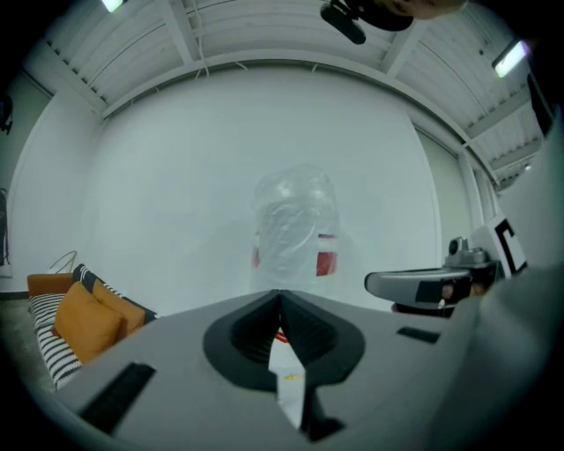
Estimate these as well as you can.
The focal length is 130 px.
How far into the scene is pixel (218, 329), counting from the camera? No need to be exact.
2in, roughly.
Pixel (159, 186) to pixel (225, 109), how far? No need to be exact.
About 19in apart.
I want to know how far pixel (237, 107) is from the camera. No need to be exact.
21in or so.
How much distance separates the camera from pixel (225, 109)? No need to be exact.
Maybe 20in.
how far away is pixel (159, 186) from the camera in this shot
No need to be exact.
17in, roughly.
1in: is pixel (305, 319) farther than that from the camera? Answer yes or no.
Yes
